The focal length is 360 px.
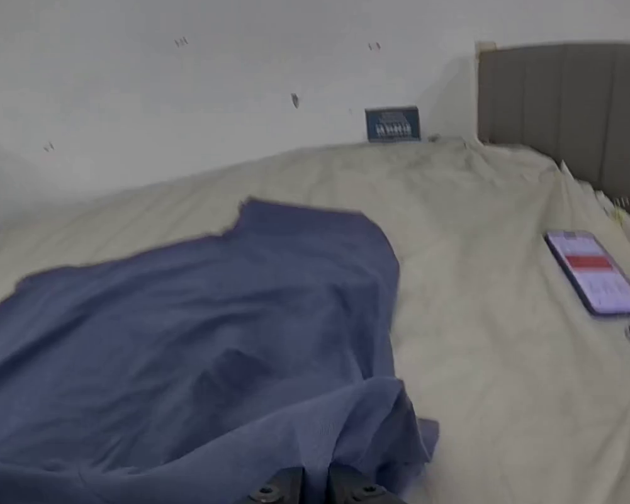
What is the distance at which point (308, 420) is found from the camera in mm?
117

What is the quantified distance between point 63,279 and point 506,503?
648 mm

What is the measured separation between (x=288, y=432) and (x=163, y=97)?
1.262 metres

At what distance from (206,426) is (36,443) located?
0.174 m

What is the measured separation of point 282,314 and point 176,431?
15.1 centimetres

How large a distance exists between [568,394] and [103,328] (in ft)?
1.551

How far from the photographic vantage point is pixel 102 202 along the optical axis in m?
1.090

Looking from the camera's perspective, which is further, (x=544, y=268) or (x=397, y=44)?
(x=397, y=44)

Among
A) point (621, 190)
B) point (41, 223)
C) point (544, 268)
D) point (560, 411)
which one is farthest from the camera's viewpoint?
point (41, 223)

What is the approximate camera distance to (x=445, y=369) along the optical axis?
0.260 metres

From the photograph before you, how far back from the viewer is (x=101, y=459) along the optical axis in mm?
215

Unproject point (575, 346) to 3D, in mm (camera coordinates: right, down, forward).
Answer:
(230, 73, 252)

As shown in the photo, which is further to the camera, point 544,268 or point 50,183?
point 50,183

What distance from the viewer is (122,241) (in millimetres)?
628

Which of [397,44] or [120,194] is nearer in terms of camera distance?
[397,44]

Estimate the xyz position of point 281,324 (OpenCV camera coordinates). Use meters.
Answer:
(-0.031, 0.068, 0.327)

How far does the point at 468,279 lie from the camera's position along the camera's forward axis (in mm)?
357

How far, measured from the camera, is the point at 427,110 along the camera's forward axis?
1.125 meters

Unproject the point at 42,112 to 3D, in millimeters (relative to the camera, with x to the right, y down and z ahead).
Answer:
(-1044, -593, 1081)

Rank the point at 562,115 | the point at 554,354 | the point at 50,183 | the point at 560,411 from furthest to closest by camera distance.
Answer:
the point at 50,183, the point at 562,115, the point at 554,354, the point at 560,411

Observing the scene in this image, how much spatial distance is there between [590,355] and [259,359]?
0.953ft

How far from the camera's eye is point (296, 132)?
1.167 m

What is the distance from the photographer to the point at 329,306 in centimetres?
33.5
